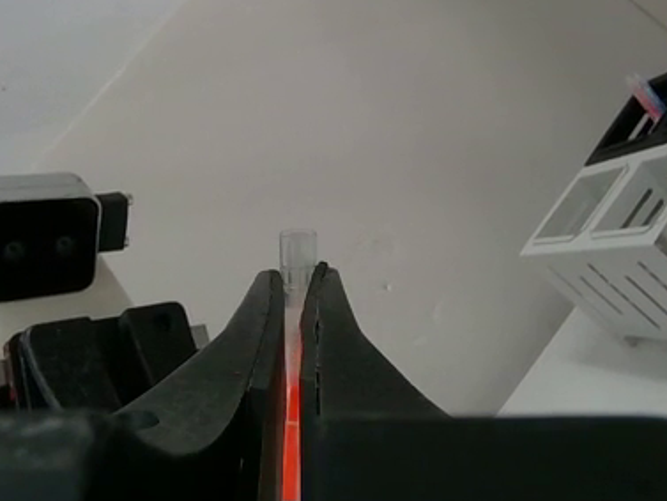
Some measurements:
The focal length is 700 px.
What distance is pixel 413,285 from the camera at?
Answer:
78.7 centimetres
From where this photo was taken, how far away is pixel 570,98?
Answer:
81.6 centimetres
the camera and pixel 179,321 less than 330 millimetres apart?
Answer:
yep
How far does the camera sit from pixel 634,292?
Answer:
52.6 centimetres
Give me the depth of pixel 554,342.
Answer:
75.2 centimetres
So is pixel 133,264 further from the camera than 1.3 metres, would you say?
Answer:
nope
